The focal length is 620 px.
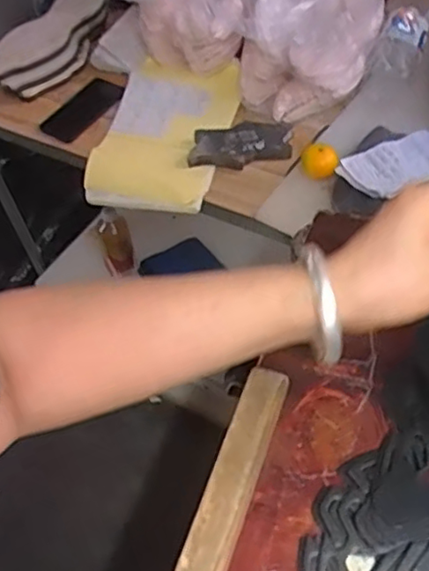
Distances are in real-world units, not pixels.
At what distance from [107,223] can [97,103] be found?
0.849 ft

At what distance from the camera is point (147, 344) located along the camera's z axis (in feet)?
1.142

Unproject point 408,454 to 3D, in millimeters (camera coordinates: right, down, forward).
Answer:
(149, 130, 473)

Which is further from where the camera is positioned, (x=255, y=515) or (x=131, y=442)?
(x=131, y=442)

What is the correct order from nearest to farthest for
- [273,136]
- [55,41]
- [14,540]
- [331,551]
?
[331,551] → [273,136] → [55,41] → [14,540]

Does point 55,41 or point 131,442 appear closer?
point 55,41

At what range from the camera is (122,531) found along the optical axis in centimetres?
129.5

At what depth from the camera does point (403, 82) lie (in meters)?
1.018

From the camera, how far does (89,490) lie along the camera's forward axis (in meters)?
1.327

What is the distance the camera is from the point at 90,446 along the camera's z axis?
1.352 metres

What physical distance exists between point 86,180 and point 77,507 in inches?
28.39

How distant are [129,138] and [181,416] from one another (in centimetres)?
62.9

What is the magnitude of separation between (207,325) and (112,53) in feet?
3.199

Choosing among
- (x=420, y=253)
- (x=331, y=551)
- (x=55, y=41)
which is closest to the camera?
(x=420, y=253)

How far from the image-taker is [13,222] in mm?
1463

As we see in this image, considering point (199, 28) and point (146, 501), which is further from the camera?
point (146, 501)

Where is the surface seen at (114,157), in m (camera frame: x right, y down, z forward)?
(-0.165, -0.211, 1.018)

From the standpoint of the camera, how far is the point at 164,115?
108.0 centimetres

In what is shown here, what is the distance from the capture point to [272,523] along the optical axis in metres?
0.466

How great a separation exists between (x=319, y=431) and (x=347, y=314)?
0.202 metres

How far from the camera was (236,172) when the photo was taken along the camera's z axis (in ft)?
3.231

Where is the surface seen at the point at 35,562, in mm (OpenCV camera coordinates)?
(-370, 575, 1262)

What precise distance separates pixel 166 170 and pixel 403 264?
0.722 meters
